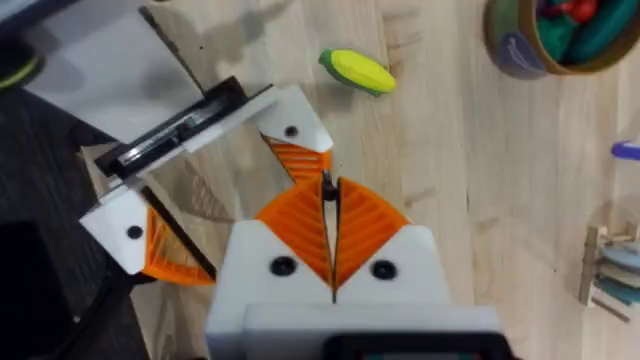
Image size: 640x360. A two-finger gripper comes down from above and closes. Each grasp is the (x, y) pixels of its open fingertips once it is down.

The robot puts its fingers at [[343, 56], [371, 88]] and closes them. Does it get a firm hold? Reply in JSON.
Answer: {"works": false, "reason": "too_narrow"}

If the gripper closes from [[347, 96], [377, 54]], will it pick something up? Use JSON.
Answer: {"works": true}

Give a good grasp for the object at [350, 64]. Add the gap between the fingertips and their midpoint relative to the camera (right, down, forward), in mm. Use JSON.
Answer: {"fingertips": [[345, 93], [366, 49]], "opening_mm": 56, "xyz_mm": [36, -120, 425]}

